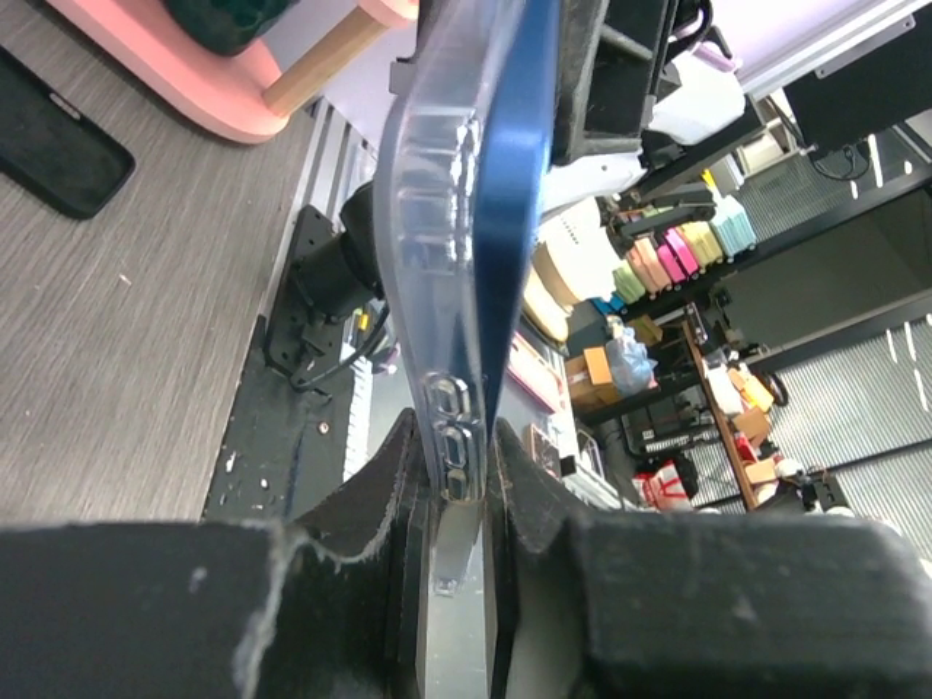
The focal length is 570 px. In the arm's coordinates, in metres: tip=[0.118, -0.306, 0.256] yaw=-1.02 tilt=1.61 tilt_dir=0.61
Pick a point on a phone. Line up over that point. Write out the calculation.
Phone: at (56, 152)
Going straight down, the gripper lands at: (28, 625)
Error right in the picture ≈ -0.117 m (measured parallel to the ground, though from here the point appears right of the landing spot)
Error up in the picture ≈ 0.253 m
Picture right, in the arm's axes = (cos(yaw), sin(yaw)) = (cos(-1.02), sin(-1.02)) = (0.523, -0.852)
Picture up, in the arm's axes = (-sin(yaw), cos(yaw)) = (0.852, 0.523)
Move = error right × picture right + error up × picture up = -0.117 × (0.523, -0.852) + 0.253 × (0.852, 0.523) = (0.154, 0.232) m
Goal = tip + move = (0.118, -0.306) + (0.154, 0.232) = (0.272, -0.074) m
Distance to move = √(0.154² + 0.232²) = 0.278 m
Already lined up (within 0.02 m)? 0.278 ≥ 0.02, so no
